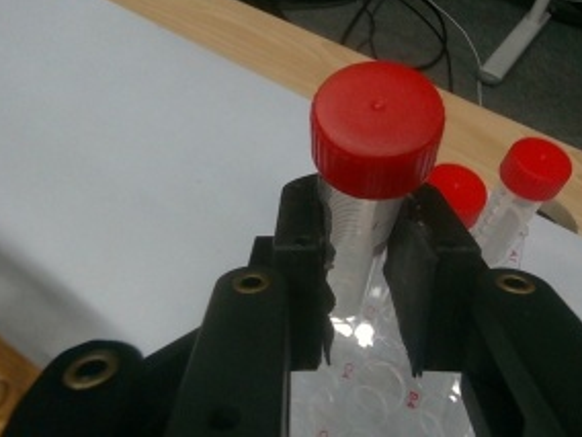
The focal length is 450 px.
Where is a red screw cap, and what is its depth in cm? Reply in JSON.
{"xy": [455, 181], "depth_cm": 13.8}
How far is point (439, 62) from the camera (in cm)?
137.1
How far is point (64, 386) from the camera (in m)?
0.054
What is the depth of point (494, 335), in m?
0.062
